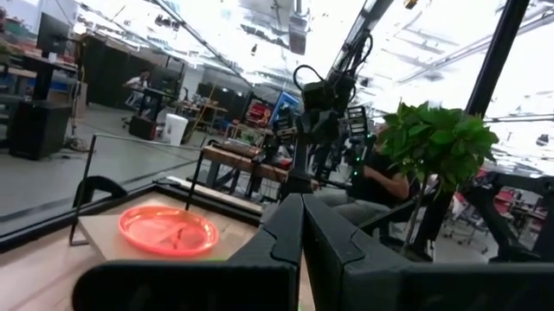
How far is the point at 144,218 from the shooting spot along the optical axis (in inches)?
19.33

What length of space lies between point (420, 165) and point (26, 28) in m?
4.59

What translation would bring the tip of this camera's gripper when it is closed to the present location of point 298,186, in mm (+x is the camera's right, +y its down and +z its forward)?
(41, 57, 636)

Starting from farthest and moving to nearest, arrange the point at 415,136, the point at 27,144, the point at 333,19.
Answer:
the point at 333,19
the point at 27,144
the point at 415,136

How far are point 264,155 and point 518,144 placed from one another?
3887mm

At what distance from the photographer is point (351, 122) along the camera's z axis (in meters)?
0.55

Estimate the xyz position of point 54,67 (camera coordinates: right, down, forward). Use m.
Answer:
(-2.778, -1.113, 3.434)

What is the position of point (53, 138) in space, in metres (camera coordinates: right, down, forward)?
(-2.490, -0.207, 3.056)

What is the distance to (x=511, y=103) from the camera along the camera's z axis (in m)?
3.82

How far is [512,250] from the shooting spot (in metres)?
0.70

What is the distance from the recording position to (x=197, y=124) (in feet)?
16.81

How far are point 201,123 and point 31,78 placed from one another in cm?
240.3

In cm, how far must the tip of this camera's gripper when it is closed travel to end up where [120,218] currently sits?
43.4

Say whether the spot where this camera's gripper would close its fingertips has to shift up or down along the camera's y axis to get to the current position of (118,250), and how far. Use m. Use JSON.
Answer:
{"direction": "down", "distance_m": 0.113}

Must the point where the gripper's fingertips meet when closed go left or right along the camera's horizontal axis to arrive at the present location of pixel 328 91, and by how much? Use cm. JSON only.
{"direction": "right", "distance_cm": 9.5}

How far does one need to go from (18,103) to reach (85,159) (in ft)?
2.75

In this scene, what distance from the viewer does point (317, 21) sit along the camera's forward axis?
13.828 feet

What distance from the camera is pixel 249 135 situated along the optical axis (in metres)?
2.43

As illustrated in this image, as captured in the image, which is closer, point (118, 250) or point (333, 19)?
point (118, 250)

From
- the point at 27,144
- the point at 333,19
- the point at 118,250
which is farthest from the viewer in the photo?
the point at 333,19

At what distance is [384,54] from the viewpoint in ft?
14.30

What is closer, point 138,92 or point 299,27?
point 299,27

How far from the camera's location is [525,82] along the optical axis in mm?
3494

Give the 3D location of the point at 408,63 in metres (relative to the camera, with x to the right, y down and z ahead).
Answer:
(2.013, -1.466, 4.338)

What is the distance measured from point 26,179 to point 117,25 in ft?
11.43

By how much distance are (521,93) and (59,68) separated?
19.655ft

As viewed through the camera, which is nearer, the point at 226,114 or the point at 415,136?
the point at 415,136
